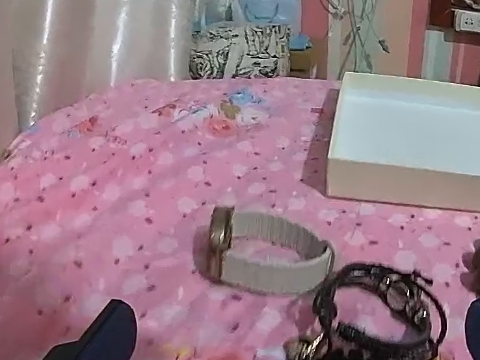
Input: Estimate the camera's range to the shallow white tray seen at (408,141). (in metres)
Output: 0.394m.
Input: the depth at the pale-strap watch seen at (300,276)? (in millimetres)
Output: 218mm.
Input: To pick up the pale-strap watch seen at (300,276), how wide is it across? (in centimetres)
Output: 7.1cm.
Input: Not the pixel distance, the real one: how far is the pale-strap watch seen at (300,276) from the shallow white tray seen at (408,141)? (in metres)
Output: 0.229m.
